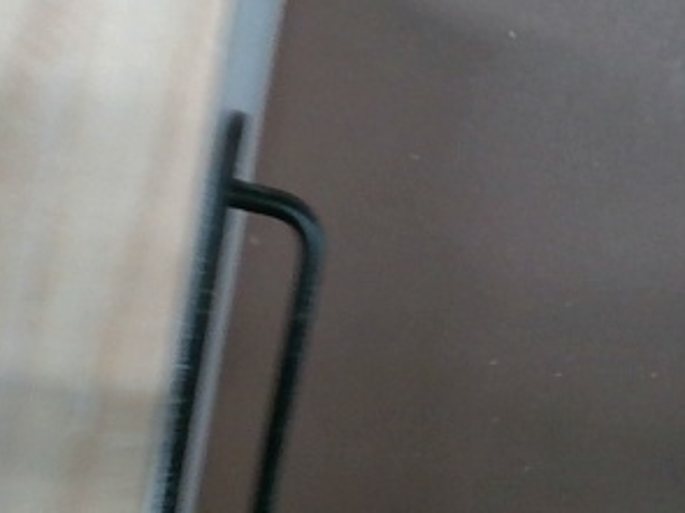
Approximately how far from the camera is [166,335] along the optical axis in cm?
21.6

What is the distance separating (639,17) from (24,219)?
0.305 m

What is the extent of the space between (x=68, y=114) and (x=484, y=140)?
250 millimetres

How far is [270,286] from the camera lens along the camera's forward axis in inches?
17.04

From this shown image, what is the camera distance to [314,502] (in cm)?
45.6

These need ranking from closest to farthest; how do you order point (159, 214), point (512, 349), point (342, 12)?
point (159, 214) → point (342, 12) → point (512, 349)

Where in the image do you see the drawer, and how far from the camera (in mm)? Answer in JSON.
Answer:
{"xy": [70, 370], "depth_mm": 218}

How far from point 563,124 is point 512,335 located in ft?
0.337

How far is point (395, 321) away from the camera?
0.436 metres

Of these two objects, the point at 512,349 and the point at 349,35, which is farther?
the point at 512,349

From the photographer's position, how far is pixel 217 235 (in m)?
0.251

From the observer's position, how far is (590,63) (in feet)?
1.355

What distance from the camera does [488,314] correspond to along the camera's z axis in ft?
1.430

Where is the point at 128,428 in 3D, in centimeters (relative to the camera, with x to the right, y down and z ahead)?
(-5.3, 4.3, 22.1)

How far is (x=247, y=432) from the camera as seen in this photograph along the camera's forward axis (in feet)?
1.472

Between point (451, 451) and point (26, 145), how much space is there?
301 millimetres

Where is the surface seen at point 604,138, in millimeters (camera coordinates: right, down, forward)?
(121, -55, 420)

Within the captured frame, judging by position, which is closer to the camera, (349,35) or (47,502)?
(47,502)
